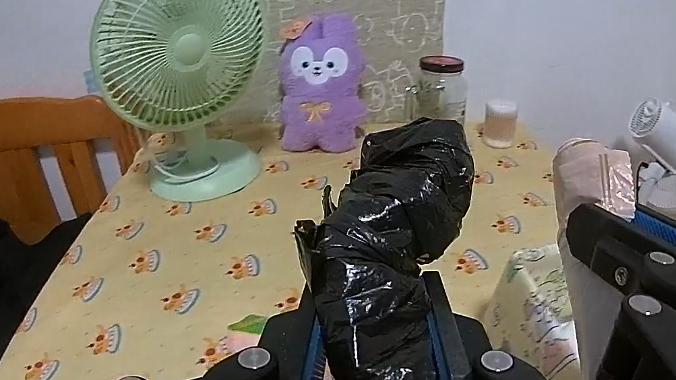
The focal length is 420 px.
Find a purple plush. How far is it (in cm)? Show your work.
Pixel: (322, 65)
Opposite edges: (281, 84), (359, 81)
Apparent span = sqrt((359 - 281)**2 + (84 - 81)**2) = 78 px
Physical span ~ 12.5 cm
Depth = focal length * physical span / apparent span = 420 * 12.5 / 78 = 67.3 cm
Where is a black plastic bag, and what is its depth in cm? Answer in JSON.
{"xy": [400, 211], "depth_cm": 10.8}
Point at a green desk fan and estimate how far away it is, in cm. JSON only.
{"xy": [180, 28], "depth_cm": 39.7}
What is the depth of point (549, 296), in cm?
24.3
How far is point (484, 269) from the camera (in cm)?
41.4
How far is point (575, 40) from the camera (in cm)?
74.1
